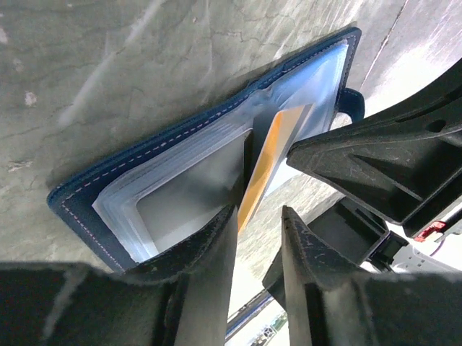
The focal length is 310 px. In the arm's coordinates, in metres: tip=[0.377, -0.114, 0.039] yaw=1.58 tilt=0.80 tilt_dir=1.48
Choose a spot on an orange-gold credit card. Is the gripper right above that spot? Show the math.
Orange-gold credit card: at (289, 119)
Where the gripper would land: (235, 189)
Gap right in the picture ≈ 0.035 m
Gap up in the picture ≈ 0.026 m
Picture right, in the arm's axes = (cos(yaw), sin(yaw)) = (cos(1.58), sin(1.58)) = (-0.009, 1.000)
Picture up, in the arm's axes = (-sin(yaw), cos(yaw)) = (-1.000, -0.009)
Move = gap right * picture right + gap up * picture up = 0.035 * (-0.009, 1.000) + 0.026 * (-1.000, -0.009) = (-0.026, 0.035) m
New position = tip + move = (0.377, -0.114) + (-0.026, 0.035) = (0.351, -0.079) m
Length of the move = sqrt((-0.026)^2 + 0.035^2) = 0.044 m
Lined up (within 0.02 m)? 0.044 >= 0.02, so no
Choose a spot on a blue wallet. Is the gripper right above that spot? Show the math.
Blue wallet: at (71, 197)
Where the gripper would land: (235, 189)
Gap right in the picture ≈ -0.056 m
Gap up in the picture ≈ 0.048 m (as if seen from straight overhead; perspective puts the point's pixel below the landing spot)
Picture right, in the arm's axes = (cos(yaw), sin(yaw)) = (cos(1.58), sin(1.58)) = (-0.009, 1.000)
Picture up, in the arm's axes = (-sin(yaw), cos(yaw)) = (-1.000, -0.009)
Move = gap right * picture right + gap up * picture up = -0.056 * (-0.009, 1.000) + 0.048 * (-1.000, -0.009) = (-0.047, -0.056) m
New position = tip + move = (0.377, -0.114) + (-0.047, -0.056) = (0.330, -0.170) m
Length of the move = sqrt((-0.047)^2 + (-0.056)^2) = 0.073 m
Lined up (within 0.02 m)? 0.073 >= 0.02, so no
